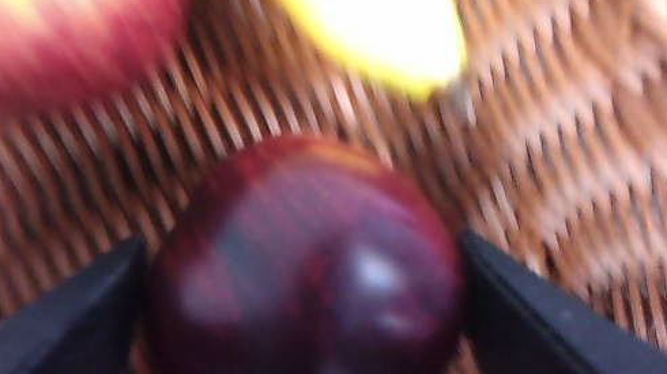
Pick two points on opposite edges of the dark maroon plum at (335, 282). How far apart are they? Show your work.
True size ≈ 5.2 cm
Edges: (150, 282), (462, 282)
Size in pixels = 462 - 150 = 312 px
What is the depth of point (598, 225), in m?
0.145
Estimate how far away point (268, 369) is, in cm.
9.3
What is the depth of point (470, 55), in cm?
15.9
